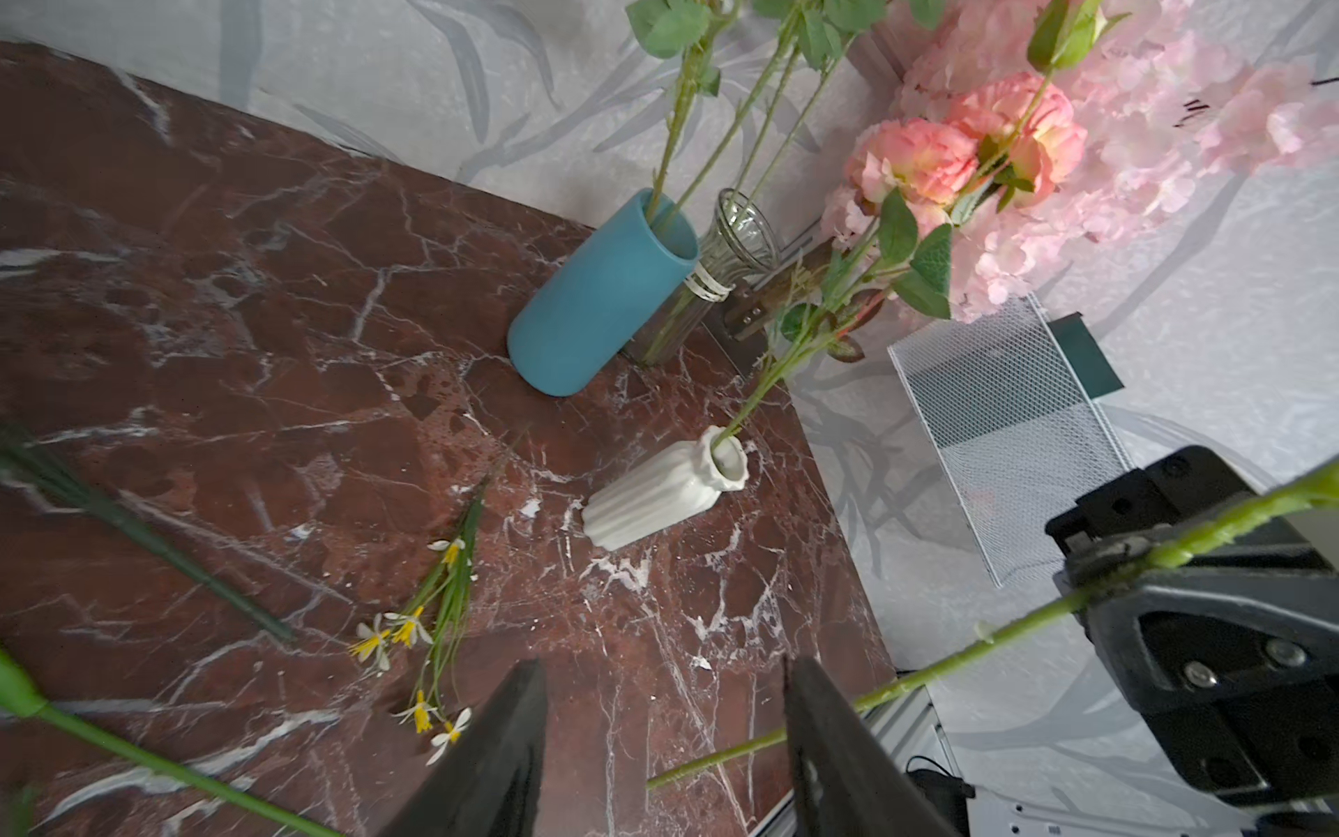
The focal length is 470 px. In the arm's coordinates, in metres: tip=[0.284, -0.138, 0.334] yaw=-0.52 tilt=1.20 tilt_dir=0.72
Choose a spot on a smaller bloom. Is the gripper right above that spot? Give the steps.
Smaller bloom: at (369, 646)
Going straight down, the gripper lands at: (344, 738)
Error right in the image ≈ -0.005 m (as if seen from straight overhead; perspective puts the point's pixel right of the landing spot)
Error up in the image ≈ 0.048 m
Image right, in the arm's axes = (cos(yaw), sin(yaw)) = (cos(-0.52), sin(-0.52)) = (0.868, -0.497)
Image up, in the arm's axes = (-sin(yaw), cos(yaw)) = (0.497, 0.868)
Move = error right · image right + error up · image up = -0.005 · (0.868, -0.497) + 0.048 · (0.497, 0.868) = (0.020, 0.044) m
New position = tip + move = (0.284, -0.138) + (0.020, 0.044) = (0.304, -0.094) m
Distance to move = √(0.020² + 0.044²) = 0.048 m
Lined up (within 0.02 m)? 0.048 ≥ 0.02, so no
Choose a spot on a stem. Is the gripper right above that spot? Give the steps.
Stem: at (123, 751)
Going straight down, the gripper lands at: (344, 738)
Error right in the image ≈ -0.099 m
Error up in the image ≈ -0.008 m
Image right, in the arm's axes = (cos(yaw), sin(yaw)) = (cos(-0.52), sin(-0.52)) = (0.868, -0.497)
Image up, in the arm's axes = (-sin(yaw), cos(yaw)) = (0.497, 0.868)
Move = error right · image right + error up · image up = -0.099 · (0.868, -0.497) + (-0.008) · (0.497, 0.868) = (-0.090, 0.042) m
New position = tip + move = (0.284, -0.138) + (-0.090, 0.042) = (0.194, -0.096) m
Distance to move = √((-0.090)² + 0.042²) = 0.099 m
Lined up (within 0.02 m)? 0.099 ≥ 0.02, so no
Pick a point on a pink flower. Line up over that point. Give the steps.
Pink flower: at (918, 155)
Going straight down, the gripper lands at: (344, 738)
Error right in the image ≈ 0.125 m
Error up in the image ≈ 0.244 m
Image right, in the arm's axes = (cos(yaw), sin(yaw)) = (cos(-0.52), sin(-0.52)) = (0.868, -0.497)
Image up, in the arm's axes = (-sin(yaw), cos(yaw)) = (0.497, 0.868)
Move = error right · image right + error up · image up = 0.125 · (0.868, -0.497) + 0.244 · (0.497, 0.868) = (0.230, 0.150) m
New position = tip + move = (0.284, -0.138) + (0.230, 0.150) = (0.514, 0.012) m
Distance to move = √(0.230² + 0.150²) = 0.275 m
Lined up before the move (within 0.02 m)? 0.275 ≥ 0.02, so no
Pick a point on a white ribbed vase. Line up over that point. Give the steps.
White ribbed vase: at (676, 483)
Going straight down, the gripper lands at: (344, 738)
Error right in the image ≈ 0.158 m
Error up in the image ≈ 0.163 m
Image right, in the arm's axes = (cos(yaw), sin(yaw)) = (cos(-0.52), sin(-0.52)) = (0.868, -0.497)
Image up, in the arm's axes = (-sin(yaw), cos(yaw)) = (0.497, 0.868)
Move = error right · image right + error up · image up = 0.158 · (0.868, -0.497) + 0.163 · (0.497, 0.868) = (0.218, 0.063) m
New position = tip + move = (0.284, -0.138) + (0.218, 0.063) = (0.502, -0.075) m
Distance to move = √(0.218² + 0.063²) = 0.227 m
Lined up before the move (within 0.02 m)? 0.227 ≥ 0.02, so no
